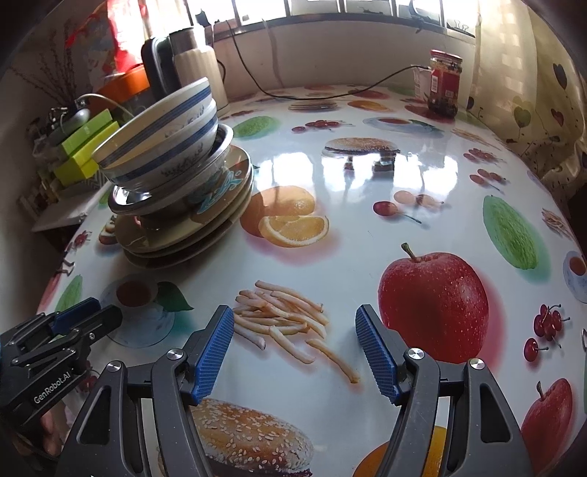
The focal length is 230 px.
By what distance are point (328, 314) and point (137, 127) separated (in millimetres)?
162

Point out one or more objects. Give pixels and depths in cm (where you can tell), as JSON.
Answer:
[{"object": "table", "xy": [367, 191], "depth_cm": 19.0}, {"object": "jar", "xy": [445, 83]}]

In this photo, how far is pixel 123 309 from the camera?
0.149 metres

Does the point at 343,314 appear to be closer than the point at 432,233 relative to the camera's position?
Yes

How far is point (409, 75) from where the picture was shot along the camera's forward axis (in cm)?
41.5

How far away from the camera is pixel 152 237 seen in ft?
0.494

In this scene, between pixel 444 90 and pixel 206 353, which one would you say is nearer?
pixel 206 353

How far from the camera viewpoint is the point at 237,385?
108 millimetres

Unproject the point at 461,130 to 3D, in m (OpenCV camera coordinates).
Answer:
(0.290, -0.205, 0.267)

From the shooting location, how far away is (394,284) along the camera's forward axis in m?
0.133

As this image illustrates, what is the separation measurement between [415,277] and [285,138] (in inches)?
9.51

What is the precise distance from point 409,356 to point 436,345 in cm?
5.5

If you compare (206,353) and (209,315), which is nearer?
(206,353)

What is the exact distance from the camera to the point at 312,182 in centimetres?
20.8

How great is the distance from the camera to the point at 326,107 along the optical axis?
0.351 m

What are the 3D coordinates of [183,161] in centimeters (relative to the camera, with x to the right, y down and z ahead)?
(-7.6, -6.1, 13.5)

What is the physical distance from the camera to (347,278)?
0.141m
